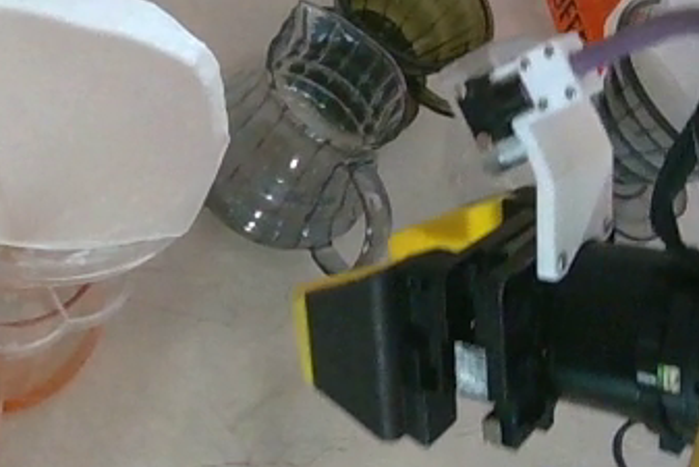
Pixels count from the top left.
I need to know whether the white paper coffee filter at (30, 119) is less than 30 cm from the hand's fingertips.
Answer: Yes.
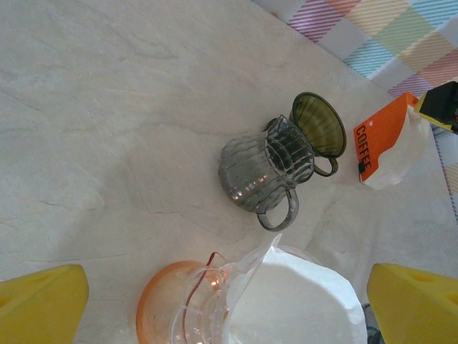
I need to know whether the paper cone at (300, 302) is less than 18 cm from the hand's fingertips.
Answer: Yes.
